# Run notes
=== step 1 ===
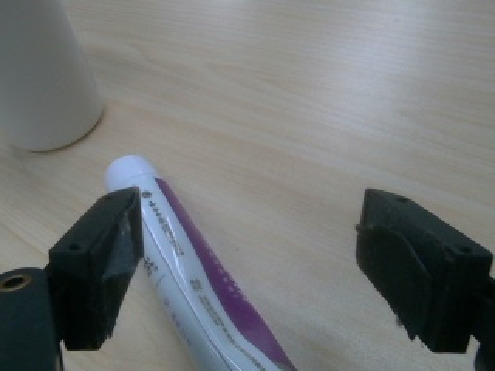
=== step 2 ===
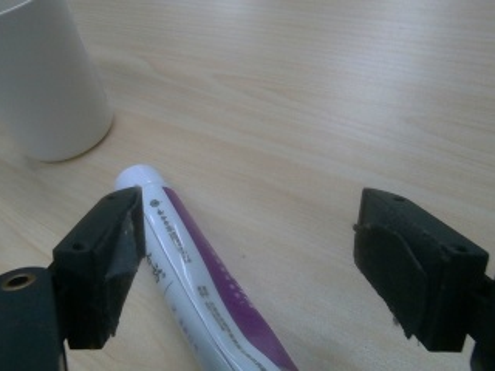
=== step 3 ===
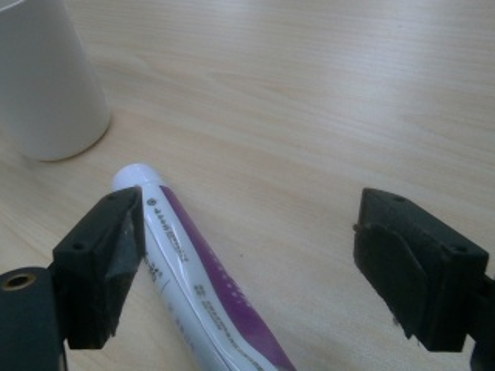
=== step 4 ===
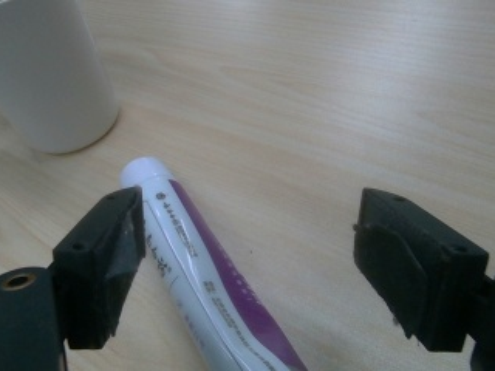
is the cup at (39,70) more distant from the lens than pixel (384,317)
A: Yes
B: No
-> A
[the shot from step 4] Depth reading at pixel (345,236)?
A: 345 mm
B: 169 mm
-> B
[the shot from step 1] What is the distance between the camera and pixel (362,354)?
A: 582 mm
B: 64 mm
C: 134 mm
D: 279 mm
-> C
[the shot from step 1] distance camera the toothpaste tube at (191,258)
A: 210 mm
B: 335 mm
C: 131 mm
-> C
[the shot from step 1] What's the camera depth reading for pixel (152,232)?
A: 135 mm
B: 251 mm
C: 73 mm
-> A
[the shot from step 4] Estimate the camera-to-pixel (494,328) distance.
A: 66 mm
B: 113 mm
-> A
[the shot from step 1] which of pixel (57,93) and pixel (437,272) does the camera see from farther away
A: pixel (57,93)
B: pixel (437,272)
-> A
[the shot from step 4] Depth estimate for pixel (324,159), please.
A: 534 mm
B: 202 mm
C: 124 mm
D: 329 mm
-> B
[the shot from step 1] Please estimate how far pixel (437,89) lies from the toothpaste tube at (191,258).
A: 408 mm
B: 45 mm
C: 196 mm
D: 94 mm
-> C
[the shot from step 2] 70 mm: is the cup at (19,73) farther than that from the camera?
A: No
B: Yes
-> B
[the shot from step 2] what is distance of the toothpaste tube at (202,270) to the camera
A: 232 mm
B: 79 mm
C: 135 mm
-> C
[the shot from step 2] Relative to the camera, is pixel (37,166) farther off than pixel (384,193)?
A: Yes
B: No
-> A
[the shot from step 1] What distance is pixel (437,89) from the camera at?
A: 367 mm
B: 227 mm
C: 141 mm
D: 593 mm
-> B
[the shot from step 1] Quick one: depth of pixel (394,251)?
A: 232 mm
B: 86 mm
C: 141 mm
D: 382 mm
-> B
